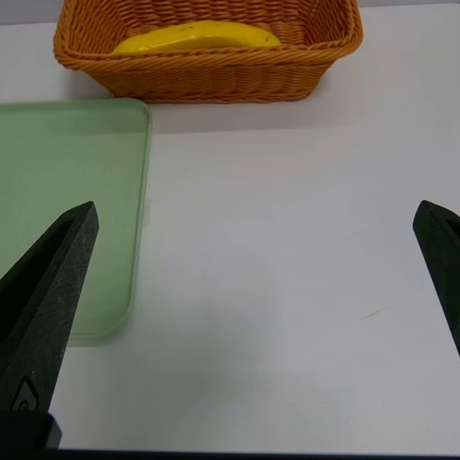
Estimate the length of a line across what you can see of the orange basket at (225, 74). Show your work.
Real size ≈ 27.8 cm
Edge pixels: (54, 51), (352, 51)
Size in pixels = 352 − 54 = 298 px
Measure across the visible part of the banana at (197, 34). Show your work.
Real size ≈ 15.5 cm
Edge pixels: (125, 39), (267, 31)
Size in pixels = √((267 − 125)² + (39 − 31)²) = 142 px
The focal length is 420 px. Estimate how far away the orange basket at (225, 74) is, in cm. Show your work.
Depth = focal length × real size / size in pixels = 420 × 27.8 / 298 = 39.2 cm
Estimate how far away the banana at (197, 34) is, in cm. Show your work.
Depth = focal length × real size / size in pixels = 420 × 15.5 / 142 = 45.8 cm
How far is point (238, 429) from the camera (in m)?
0.305
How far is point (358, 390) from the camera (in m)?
0.313
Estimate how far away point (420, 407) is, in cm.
30.5
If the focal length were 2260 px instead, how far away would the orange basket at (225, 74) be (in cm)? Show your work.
Depth = focal length × real size / size in pixels = 2260 × 27.8 / 298 = 210.8 cm
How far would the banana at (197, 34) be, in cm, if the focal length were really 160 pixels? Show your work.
Depth = focal length × real size / size in pixels = 160 × 15.5 / 142 = 17.5 cm
